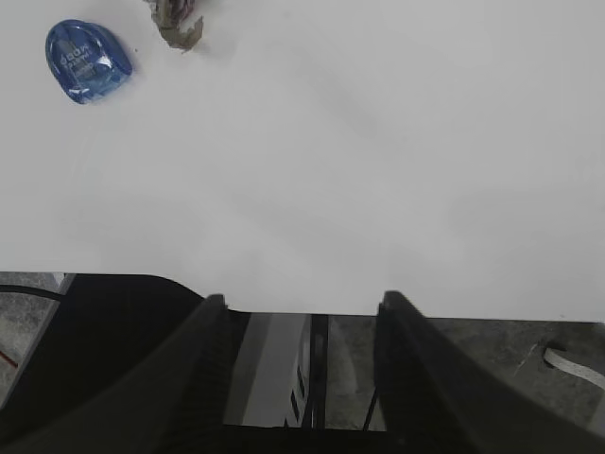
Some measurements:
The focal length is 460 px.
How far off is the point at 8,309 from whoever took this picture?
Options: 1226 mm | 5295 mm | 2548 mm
1226 mm
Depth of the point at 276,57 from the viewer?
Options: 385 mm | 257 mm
257 mm
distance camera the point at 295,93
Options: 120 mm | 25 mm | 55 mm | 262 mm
262 mm
